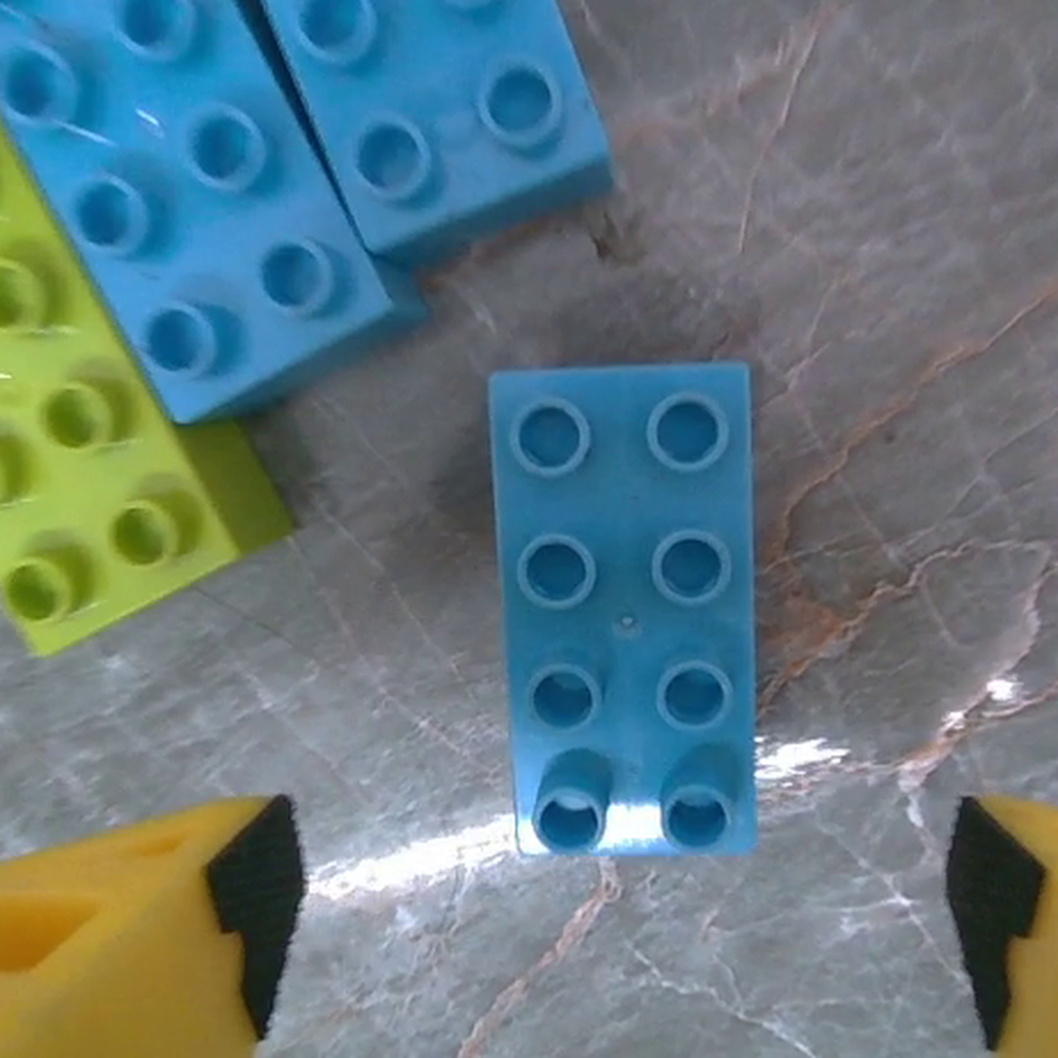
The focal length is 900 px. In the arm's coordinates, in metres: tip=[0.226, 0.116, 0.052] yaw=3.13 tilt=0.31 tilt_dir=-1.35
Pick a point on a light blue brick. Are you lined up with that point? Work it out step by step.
Light blue brick: pixel (624, 472)
Spot straight below the gripper: (636, 753)
Gap right in the picture ≈ -0.001 m
Gap up in the picture ≈ 0.036 m
Picture right, in the arm's axes = (cos(yaw), sin(yaw)) = (cos(3.13), sin(3.13)) = (-1.000, 0.012)
Picture up, in the arm's axes = (-sin(yaw), cos(yaw)) = (-0.012, -1.000)
Move = gap right × picture right + gap up × picture up = -0.001 × (-1.000, 0.012) + 0.036 × (-0.012, -1.000) = (0.001, -0.036) m
Goal = tip + move = (0.226, 0.116) + (0.001, -0.036) = (0.227, 0.080) m
Distance to move = √(0.001² + (-0.036)²) = 0.036 m
Lined up (within 0.02 m)? 0.036 ≥ 0.02, so no
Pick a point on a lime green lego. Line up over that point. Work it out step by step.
Lime green lego: pixel (95, 507)
Spot straight below the gripper: (636, 753)
Gap right in the picture ≈ -0.068 m
Gap up in the picture ≈ 0.032 m
Picture right, in the arm's axes = (cos(yaw), sin(yaw)) = (cos(3.13), sin(3.13)) = (-1.000, 0.012)
Picture up, in the arm's axes = (-sin(yaw), cos(yaw)) = (-0.012, -1.000)
Move = gap right × picture right + gap up × picture up = -0.068 × (-1.000, 0.012) + 0.032 × (-0.012, -1.000) = (0.068, -0.033) m
Goal = tip + move = (0.226, 0.116) + (0.068, -0.033) = (0.294, 0.083) m
Distance to move = √(0.068² + (-0.033)²) = 0.076 m
Lined up before moving (within 0.02 m)? 0.076 ≥ 0.02, so no
